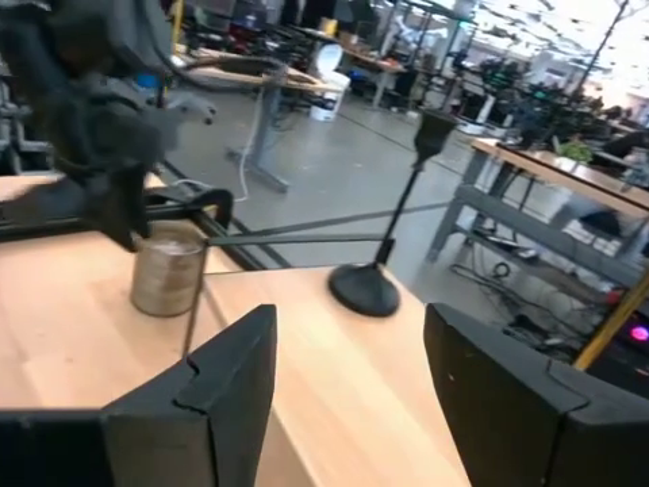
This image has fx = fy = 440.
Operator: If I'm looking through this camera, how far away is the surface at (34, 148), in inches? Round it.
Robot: 74 in
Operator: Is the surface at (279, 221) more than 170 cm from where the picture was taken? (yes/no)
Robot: yes
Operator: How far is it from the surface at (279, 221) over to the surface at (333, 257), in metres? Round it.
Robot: 0.43 m
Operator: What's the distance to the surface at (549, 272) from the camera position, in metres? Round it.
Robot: 2.51 m
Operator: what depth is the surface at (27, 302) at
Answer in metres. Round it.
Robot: 0.45 m
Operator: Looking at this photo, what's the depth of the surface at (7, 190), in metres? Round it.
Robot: 0.61 m
